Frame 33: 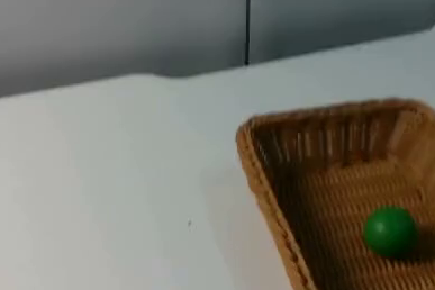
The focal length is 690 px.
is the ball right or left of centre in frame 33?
right
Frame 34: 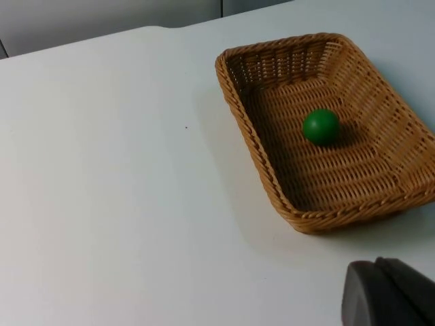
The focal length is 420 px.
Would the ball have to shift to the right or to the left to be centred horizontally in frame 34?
left
